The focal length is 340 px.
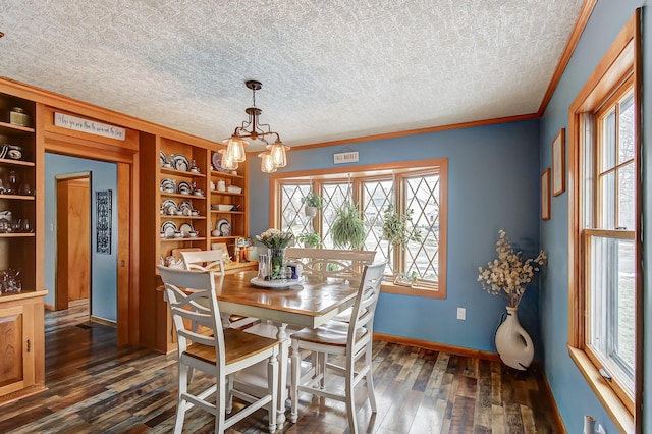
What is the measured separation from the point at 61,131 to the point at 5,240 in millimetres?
975

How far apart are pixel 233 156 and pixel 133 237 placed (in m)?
1.89

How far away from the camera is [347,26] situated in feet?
5.58

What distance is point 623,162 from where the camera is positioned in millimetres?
1373

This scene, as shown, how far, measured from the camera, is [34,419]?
2166 millimetres

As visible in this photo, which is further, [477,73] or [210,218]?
[210,218]

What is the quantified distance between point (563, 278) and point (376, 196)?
7.19 feet

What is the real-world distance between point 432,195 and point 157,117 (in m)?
2.85

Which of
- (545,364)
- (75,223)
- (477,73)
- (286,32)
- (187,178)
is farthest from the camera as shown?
(75,223)

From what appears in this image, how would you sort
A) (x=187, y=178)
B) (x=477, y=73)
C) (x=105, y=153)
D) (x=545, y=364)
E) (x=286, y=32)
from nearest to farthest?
(x=286, y=32), (x=477, y=73), (x=545, y=364), (x=105, y=153), (x=187, y=178)

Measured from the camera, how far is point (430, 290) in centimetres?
343

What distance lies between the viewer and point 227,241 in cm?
450

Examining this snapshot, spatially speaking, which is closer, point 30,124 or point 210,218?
point 30,124

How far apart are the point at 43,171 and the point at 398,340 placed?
11.6 ft

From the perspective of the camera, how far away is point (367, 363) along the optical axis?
2295 millimetres

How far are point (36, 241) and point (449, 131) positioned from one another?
3693 millimetres

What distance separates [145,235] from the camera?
343 cm

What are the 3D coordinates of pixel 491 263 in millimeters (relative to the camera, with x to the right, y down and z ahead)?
(1536, 430, 3117)

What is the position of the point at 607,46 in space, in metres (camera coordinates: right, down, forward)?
(1.11, -0.67, 1.32)

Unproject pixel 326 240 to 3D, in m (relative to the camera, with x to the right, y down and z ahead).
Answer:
(0.01, 0.30, 4.26)

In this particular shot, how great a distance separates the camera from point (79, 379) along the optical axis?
2.71 metres

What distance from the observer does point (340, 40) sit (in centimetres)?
182

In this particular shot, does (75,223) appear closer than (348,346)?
No
